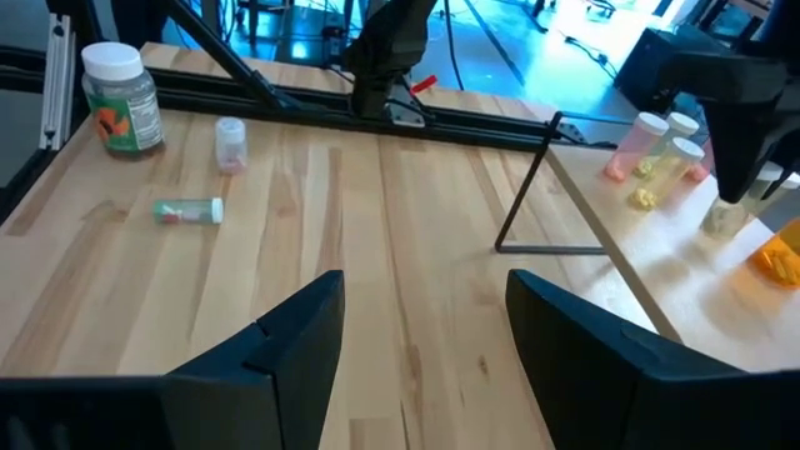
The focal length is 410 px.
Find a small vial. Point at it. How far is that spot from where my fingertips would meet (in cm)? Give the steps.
Where the fingertips would meet: at (436, 289), depth ≈ 10.9 cm
Small vial: at (230, 141), depth ≈ 45.5 cm
Forward = object depth - fingertip depth = 45.5 - 10.9 = 34.6 cm
Right of the fingertips ≈ -19.8 cm
Down from the fingertips ≈ -10.7 cm
Distance = sqrt(forward^2 + right^2 + down^2) = sqrt(34.6^2 + (-19.8)^2 + (-10.7)^2) = 41.3 cm
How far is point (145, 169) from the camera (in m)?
0.46
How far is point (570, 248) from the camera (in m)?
0.52
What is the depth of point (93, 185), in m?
0.43
